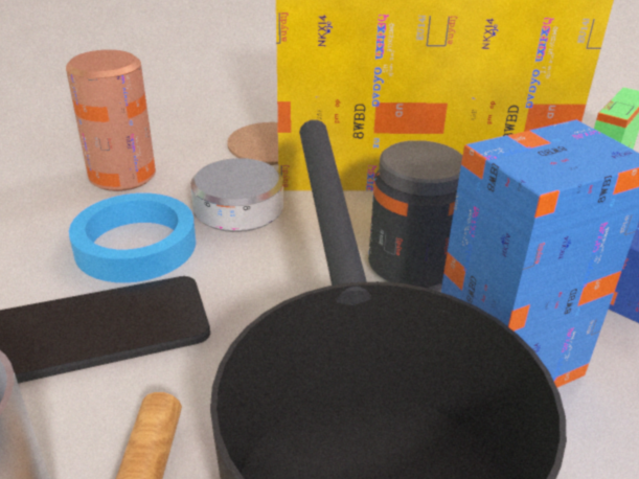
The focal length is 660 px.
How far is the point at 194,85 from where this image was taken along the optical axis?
0.886 m

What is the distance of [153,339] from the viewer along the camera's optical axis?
47.1 cm

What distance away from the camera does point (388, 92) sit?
60.6 cm

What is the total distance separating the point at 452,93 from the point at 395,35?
79 mm

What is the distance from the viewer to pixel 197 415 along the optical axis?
0.426m

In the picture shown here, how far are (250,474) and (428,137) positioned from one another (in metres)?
0.371

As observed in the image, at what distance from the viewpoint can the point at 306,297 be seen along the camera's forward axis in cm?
37.9

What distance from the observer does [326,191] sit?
44.6 centimetres

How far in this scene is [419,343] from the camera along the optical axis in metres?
0.405

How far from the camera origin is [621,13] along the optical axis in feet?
4.077

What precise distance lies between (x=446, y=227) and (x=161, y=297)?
0.224 m

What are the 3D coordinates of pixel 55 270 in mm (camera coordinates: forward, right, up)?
(549, -216, -25)

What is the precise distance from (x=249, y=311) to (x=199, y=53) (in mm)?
595

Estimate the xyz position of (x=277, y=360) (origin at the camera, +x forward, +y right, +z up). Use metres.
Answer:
(0.388, -0.024, -0.071)

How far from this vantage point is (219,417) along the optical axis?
0.318m

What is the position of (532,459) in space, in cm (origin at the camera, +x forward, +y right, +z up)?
(34.4, 11.2, -11.6)
